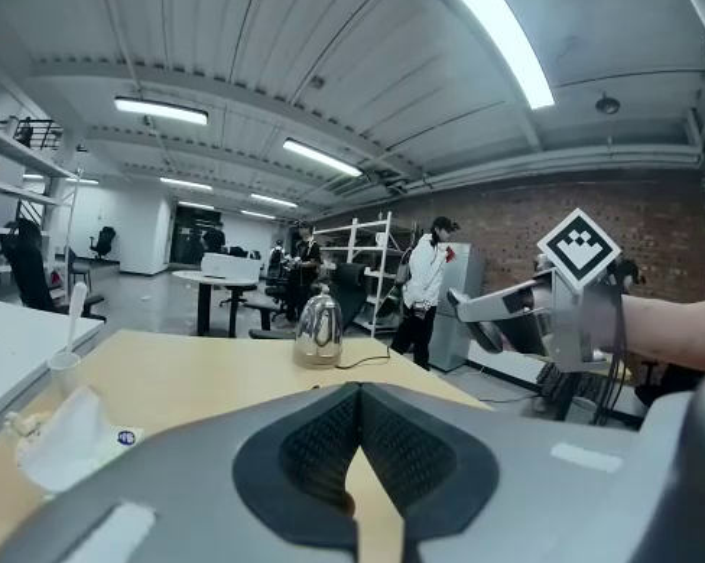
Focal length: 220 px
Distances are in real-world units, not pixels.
point x=359, y=181 distance from point x=480, y=374: 3.64 m.
depth to point x=480, y=374: 2.36 m.
point x=402, y=137–point x=376, y=175 distance: 1.12 m.
farther of point x=376, y=175 and point x=402, y=137: Point x=376, y=175.
camera depth of point x=474, y=246: 2.74 m.
point x=359, y=181 z-depth: 3.79 m.
camera depth of point x=178, y=158: 3.44 m.
point x=291, y=186 camera range: 4.85 m.
